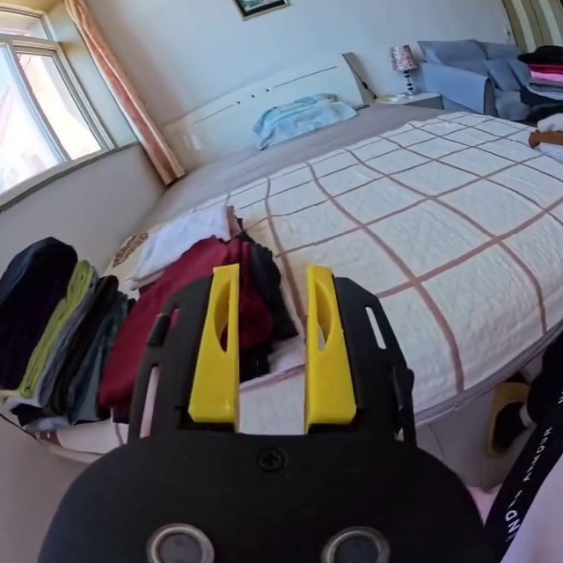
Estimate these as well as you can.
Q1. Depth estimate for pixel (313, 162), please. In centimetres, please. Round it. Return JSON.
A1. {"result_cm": 101}

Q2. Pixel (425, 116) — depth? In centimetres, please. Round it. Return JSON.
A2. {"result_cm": 107}

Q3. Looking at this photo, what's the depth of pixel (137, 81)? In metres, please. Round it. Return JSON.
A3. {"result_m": 1.59}

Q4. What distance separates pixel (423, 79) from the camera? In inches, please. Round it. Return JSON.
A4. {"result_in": 69}

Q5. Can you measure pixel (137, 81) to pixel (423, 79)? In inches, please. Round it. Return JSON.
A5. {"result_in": 112}

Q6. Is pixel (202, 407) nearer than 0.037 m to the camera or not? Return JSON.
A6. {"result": false}

